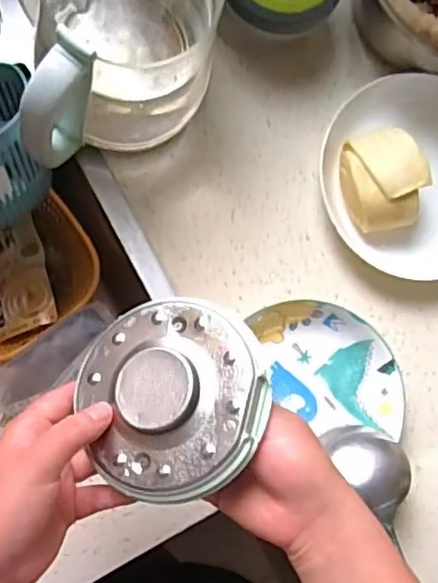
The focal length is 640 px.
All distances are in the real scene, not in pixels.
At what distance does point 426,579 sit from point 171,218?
0.459m

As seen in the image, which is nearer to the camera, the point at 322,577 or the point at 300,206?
the point at 322,577

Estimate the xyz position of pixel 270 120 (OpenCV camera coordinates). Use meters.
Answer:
(0.050, -0.171, 0.679)

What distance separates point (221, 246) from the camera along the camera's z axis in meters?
0.654

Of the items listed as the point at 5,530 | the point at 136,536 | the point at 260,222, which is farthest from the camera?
the point at 260,222

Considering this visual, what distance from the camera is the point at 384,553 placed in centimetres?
37.8

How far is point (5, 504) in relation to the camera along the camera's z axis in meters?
0.349

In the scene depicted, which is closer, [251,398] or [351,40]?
[251,398]

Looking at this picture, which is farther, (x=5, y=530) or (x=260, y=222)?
(x=260, y=222)

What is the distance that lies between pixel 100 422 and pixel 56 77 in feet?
0.829

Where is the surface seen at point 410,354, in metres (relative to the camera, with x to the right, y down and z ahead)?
(0.200, 0.069, 0.686)

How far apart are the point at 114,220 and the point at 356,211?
23.7 cm

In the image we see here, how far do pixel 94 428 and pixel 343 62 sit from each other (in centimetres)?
49.5

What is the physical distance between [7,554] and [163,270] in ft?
1.147

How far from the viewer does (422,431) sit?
67.6 cm

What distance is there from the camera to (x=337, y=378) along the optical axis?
2.150ft

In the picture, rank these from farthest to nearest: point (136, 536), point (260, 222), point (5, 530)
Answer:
point (260, 222)
point (136, 536)
point (5, 530)

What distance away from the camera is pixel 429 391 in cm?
68.4

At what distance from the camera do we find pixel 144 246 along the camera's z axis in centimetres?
64.2

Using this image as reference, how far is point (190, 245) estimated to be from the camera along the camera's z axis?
25.50 inches

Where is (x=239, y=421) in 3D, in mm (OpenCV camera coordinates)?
(12, 78, 375)

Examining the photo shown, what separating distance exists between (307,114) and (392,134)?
9.1cm

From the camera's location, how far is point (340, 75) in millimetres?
703
